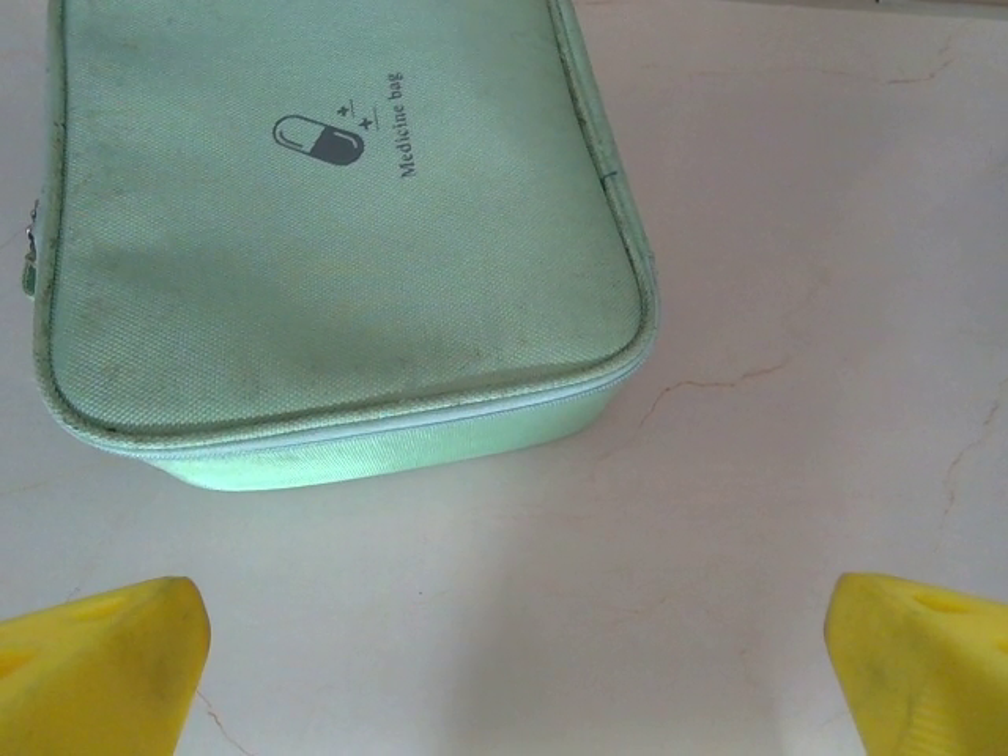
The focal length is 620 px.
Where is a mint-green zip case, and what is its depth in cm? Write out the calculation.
Pixel: (317, 221)
Opposite edges: (29, 245), (649, 245)
Span in the image = 649 − 29 = 620 px
Real span ≈ 23.2 cm
Distance from the camera = focal length × real span / span in the image = 620 × 23.2 / 620 = 23.2 cm
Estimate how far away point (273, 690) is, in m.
0.26
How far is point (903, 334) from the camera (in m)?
0.35
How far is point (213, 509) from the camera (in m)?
0.28
